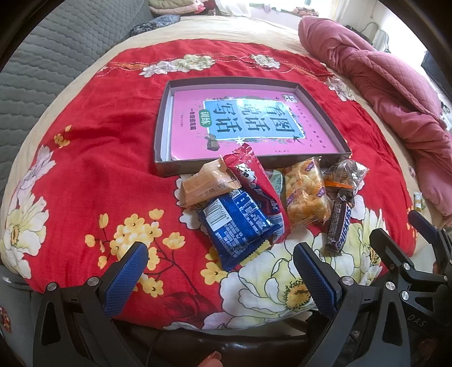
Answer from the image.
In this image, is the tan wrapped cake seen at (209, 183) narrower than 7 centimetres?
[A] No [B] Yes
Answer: B
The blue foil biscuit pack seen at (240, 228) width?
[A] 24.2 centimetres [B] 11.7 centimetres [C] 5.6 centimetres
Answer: C
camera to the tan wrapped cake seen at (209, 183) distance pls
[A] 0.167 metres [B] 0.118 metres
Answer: A
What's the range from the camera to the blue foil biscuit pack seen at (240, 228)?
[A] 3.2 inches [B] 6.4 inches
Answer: B
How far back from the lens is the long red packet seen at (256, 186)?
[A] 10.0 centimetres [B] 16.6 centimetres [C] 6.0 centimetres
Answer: B
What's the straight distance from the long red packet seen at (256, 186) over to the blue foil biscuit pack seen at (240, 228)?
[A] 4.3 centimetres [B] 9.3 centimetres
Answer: A
